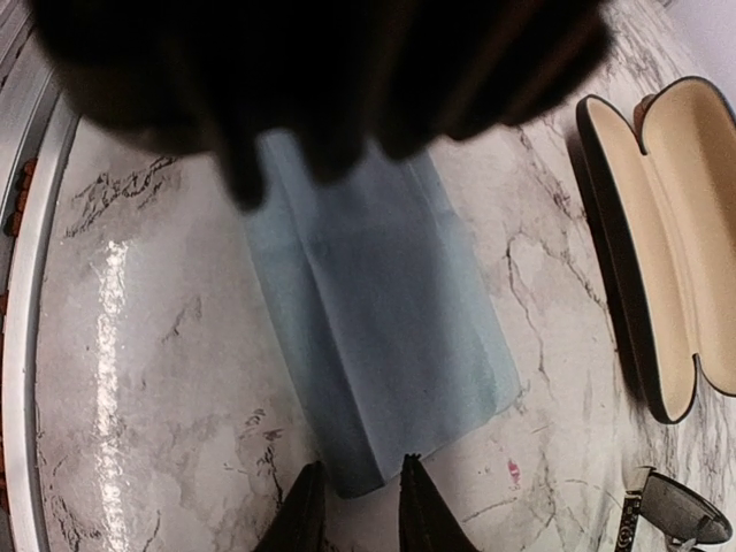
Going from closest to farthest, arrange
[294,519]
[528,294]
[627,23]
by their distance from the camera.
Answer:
[294,519] < [528,294] < [627,23]

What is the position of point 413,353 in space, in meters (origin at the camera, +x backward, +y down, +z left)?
(-0.117, 0.024, -0.016)

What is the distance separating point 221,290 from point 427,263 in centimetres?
6.4

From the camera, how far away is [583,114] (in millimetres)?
151

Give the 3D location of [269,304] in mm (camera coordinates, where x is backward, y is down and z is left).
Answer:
(-107, 8, 25)

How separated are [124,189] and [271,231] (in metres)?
0.047

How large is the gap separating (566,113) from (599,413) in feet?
0.498

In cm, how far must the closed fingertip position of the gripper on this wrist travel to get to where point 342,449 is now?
1.1

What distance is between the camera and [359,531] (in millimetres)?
97

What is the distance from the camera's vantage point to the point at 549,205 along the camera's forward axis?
156mm

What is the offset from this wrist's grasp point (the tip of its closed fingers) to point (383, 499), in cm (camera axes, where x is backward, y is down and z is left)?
(-0.8, 1.3, -0.6)

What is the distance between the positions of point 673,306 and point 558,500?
11.4cm

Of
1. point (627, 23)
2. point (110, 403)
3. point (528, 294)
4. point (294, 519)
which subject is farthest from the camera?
point (627, 23)

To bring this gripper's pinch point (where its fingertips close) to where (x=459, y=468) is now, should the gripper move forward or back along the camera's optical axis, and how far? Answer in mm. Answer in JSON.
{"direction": "forward", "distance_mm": 18}

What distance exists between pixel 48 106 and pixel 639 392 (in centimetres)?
27.0

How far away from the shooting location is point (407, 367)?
11.5cm

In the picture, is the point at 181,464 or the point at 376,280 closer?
the point at 181,464

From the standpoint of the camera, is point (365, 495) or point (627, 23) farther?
point (627, 23)

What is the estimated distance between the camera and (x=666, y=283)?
6.29 inches

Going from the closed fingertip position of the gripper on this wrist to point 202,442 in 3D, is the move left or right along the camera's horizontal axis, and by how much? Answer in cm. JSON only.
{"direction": "left", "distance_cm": 4.1}

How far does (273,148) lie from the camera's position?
0.390 feet

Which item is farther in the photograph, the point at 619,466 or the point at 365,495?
the point at 619,466

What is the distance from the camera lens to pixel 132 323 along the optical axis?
9.3cm

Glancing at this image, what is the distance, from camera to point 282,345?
10.5 centimetres

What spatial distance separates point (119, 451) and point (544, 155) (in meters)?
0.196

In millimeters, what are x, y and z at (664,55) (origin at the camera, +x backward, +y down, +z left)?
(-316, -252, -353)

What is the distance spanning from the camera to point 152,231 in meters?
0.101
